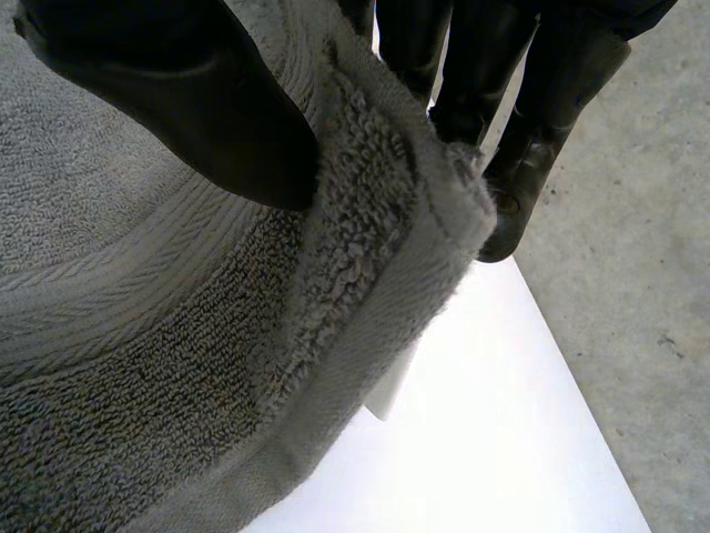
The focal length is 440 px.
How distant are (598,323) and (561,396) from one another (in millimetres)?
100

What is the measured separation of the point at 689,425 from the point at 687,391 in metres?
0.037

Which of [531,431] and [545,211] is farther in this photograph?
[545,211]

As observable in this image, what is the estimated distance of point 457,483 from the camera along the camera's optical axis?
302mm

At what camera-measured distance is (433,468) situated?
29.7 cm

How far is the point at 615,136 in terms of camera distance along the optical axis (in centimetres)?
48.0

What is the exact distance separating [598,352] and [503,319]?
0.494ft

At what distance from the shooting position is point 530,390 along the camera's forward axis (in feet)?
1.405

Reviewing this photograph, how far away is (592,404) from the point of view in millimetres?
515

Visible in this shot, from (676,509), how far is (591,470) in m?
0.120

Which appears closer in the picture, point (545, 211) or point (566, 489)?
point (566, 489)

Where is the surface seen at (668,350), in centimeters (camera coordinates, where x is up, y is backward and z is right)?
(-9.4, -46.5, 34.1)

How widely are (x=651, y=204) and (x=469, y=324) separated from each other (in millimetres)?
255

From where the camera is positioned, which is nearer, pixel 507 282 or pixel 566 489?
pixel 566 489

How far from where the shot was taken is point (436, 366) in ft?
1.094

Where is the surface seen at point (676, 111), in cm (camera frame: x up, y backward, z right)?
(15.6, -44.5, 33.4)

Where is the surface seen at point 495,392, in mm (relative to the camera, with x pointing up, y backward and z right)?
(-112, -376, 124)

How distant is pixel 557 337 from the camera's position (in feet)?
1.750

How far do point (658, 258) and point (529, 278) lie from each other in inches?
5.38

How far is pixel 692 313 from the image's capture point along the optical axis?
1.477 feet

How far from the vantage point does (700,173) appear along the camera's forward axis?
17.21 inches
